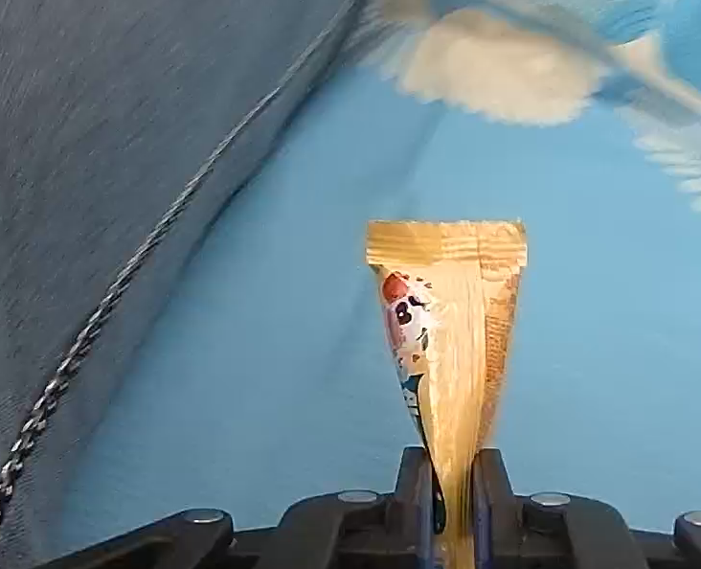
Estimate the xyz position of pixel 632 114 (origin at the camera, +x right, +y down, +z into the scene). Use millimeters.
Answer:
(203, -126, 481)

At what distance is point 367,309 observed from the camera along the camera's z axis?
10.47 inches

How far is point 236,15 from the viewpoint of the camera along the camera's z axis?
19.1cm

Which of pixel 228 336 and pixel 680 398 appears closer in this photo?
pixel 228 336

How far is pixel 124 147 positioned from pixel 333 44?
10.26 inches

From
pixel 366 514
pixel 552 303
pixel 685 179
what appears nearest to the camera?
pixel 366 514

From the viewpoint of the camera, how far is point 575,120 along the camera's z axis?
1.487 feet

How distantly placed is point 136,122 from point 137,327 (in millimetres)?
83

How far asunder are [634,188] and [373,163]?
0.585 ft

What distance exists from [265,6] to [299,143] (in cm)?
12.1

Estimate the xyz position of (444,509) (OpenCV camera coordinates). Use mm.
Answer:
(17, 42, 129)

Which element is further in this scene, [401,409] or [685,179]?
[685,179]

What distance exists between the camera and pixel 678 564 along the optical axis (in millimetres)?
80

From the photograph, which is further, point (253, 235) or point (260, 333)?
point (253, 235)

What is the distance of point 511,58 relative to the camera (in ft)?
1.539

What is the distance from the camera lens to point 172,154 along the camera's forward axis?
0.608 ft

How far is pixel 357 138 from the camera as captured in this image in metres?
0.351

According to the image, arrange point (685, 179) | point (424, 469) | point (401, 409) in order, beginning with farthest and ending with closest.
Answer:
1. point (685, 179)
2. point (401, 409)
3. point (424, 469)

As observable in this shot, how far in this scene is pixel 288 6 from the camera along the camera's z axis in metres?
0.240

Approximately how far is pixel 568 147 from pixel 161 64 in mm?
325

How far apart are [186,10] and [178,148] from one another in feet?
0.140

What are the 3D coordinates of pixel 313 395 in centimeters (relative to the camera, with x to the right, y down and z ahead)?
(-1.2, 3.6, 22.9)

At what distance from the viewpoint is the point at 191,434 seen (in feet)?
0.674
